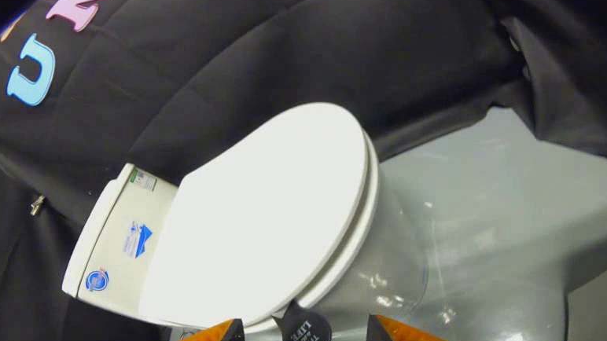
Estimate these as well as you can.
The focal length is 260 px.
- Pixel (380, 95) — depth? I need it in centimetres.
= 61.4
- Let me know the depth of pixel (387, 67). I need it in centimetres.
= 55.8
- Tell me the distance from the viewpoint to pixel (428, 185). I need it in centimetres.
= 55.1
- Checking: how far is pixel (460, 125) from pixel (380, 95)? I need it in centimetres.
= 23.1
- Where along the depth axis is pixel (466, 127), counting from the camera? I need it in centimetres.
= 56.6
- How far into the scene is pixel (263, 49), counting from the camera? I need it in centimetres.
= 53.8
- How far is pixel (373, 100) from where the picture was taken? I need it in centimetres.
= 62.6
